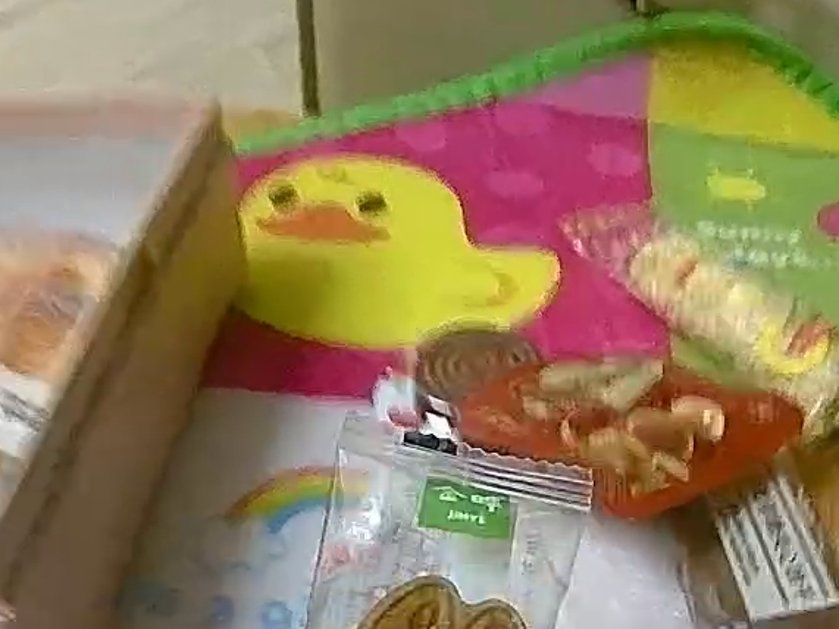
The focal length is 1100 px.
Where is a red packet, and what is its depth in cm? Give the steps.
Position in the image: (657, 432)
Edges: (476, 389), (752, 471)
Apparent size = √((752 - 476)² + (471 - 389)²) = 288 px
Real size ≈ 7.9 cm
Distance from the camera = focal length × real size / apparent size = 1100 × 7.9 / 288 = 30.2 cm
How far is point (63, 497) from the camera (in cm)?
22.7
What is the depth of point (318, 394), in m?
0.328
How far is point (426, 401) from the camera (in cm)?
31.0
